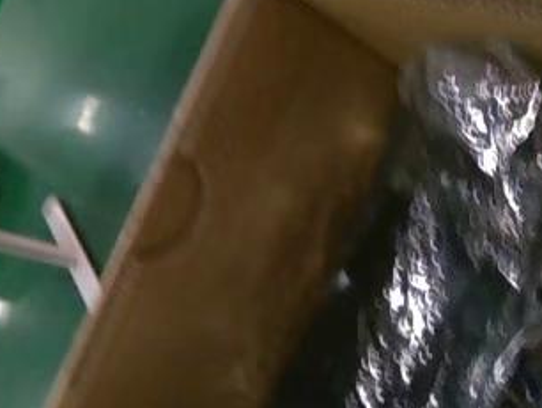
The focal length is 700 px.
farther item, pixel (505, 125) vs pixel (188, 68) - Pixel (188, 68)
farther item, pixel (46, 142) vs pixel (335, 36) - Pixel (46, 142)
farther item, pixel (495, 114) vs pixel (101, 93) - Pixel (101, 93)
distance from camera to pixel (64, 68) - 7.3 feet
measured distance pixel (64, 68) to pixel (101, 93) - 0.9 feet
distance between pixel (335, 36) and pixel (505, 125) - 0.3 feet
estimated 3D distance, pixel (46, 142) to pixel (495, 114) - 6.8 feet
